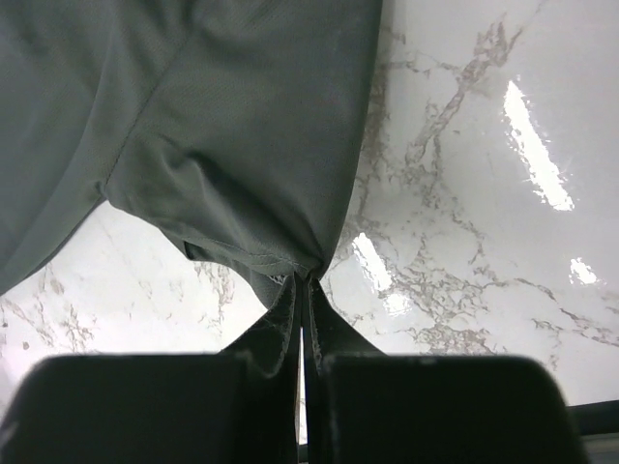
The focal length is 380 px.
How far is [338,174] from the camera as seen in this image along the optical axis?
0.549ft

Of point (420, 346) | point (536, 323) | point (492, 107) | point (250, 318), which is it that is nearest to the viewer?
point (492, 107)

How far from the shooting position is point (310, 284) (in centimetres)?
13.5

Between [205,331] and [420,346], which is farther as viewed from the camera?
[205,331]

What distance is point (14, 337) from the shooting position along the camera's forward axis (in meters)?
0.324

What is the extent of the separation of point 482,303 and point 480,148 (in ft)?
0.230

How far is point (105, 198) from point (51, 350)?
170 millimetres

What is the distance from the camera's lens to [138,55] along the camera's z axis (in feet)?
0.596

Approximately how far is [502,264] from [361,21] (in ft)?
0.380

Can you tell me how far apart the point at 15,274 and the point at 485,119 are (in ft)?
1.077

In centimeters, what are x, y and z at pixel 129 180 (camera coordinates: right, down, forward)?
(-9.9, -2.9, 20.8)

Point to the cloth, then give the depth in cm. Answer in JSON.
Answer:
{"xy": [242, 135], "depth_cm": 18.0}

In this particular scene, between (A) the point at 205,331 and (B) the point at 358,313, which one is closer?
(B) the point at 358,313

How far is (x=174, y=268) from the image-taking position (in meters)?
0.230

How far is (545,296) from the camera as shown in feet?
0.527

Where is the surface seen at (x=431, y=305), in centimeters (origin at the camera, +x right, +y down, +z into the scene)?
(5.9, 3.5, 18.1)

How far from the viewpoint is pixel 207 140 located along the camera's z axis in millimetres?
187

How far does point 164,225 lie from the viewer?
0.687ft
